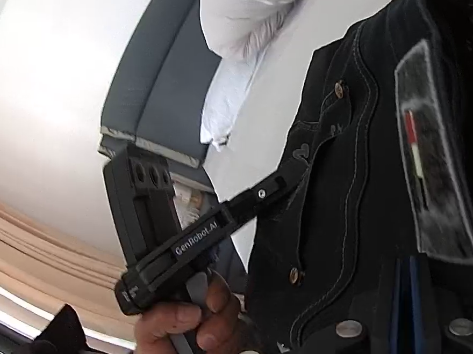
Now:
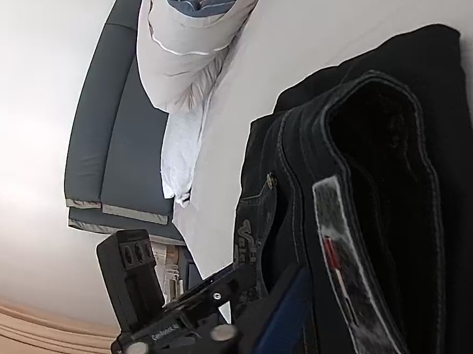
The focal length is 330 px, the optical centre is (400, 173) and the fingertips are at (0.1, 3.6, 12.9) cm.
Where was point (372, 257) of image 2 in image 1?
[453, 127]
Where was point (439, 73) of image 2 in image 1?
out of view
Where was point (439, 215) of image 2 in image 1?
out of view
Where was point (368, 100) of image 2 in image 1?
out of view
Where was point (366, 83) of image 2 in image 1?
out of view
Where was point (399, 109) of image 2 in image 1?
out of view
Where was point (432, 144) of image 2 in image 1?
out of view
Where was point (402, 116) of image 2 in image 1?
out of view
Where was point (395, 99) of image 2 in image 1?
out of view
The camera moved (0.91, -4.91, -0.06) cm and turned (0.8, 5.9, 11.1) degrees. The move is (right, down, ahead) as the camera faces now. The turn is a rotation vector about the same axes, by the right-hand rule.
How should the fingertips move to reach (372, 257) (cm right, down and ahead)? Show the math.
In image 1: (453, 127)
Lens distortion: small
With the camera's turn undone = (453, 127) rotated by (-0.8, -5.9, -11.1) degrees = (409, 126)
Parallax in y = 126 - 257 = -131 px
Pixels from centre = 126 - 173 = -47 px
Depth = (focal length * move down - pixels from centre * move ahead) / parallax = (330 * (-4.91) - (-47) * (-0.06)) / (-131) = (-1620.3 - 2.82) / (-131) = -1623.12 / (-131) = 12.4 cm
Right of the camera ~ -1.1 cm
Down from the camera ~ 3.3 cm
From the fingertips = (right, down, depth) - fingertips = (-1.1, 3.3, 12.4) - (0.1, 3.6, 12.9) = (-1.2, -0.3, -0.5) cm
Is that point where the fingertips would close? yes
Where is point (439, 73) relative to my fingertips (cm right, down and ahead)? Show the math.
In image 1: out of view, so can't triangulate
Depth by eye ~ 13.6 cm
Right of the camera ~ 1.7 cm
Down from the camera ~ -4.3 cm
From the fingertips = (right, down, depth) - fingertips = (1.7, -4.3, 13.6) - (0.1, 3.6, 12.9) = (1.6, -7.9, 0.7) cm
Is that point where the fingertips would close? no
